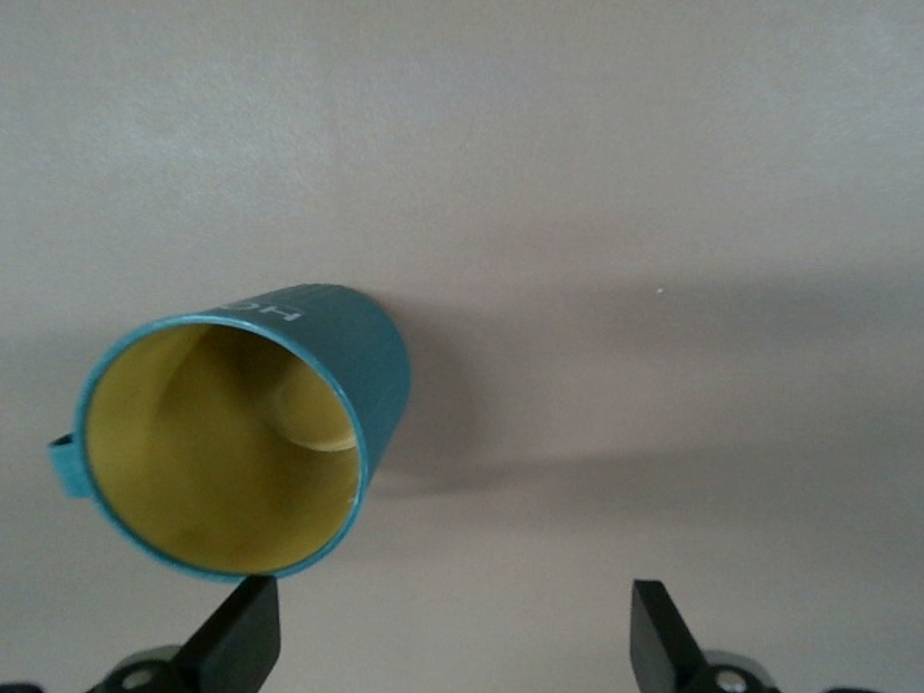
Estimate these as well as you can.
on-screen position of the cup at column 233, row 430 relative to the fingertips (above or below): Above
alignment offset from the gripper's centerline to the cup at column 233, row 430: Left 10 centimeters, up 3 centimeters
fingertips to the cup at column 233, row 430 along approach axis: 8 centimeters
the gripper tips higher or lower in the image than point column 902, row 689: Higher
